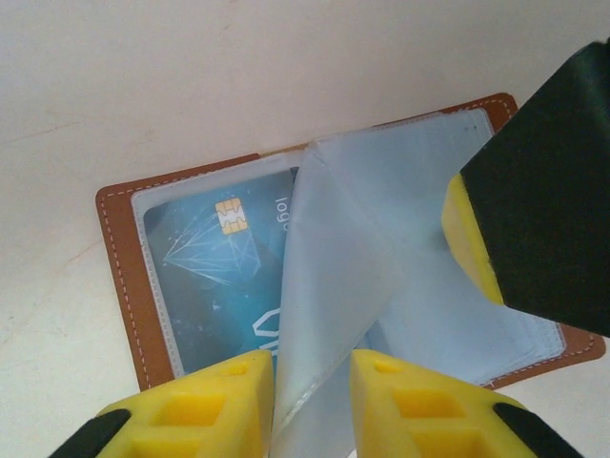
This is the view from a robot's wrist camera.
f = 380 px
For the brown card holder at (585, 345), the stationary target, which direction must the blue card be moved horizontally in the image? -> Right.
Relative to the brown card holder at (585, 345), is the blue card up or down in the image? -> Up.
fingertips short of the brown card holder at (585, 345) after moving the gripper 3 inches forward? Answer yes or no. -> No.
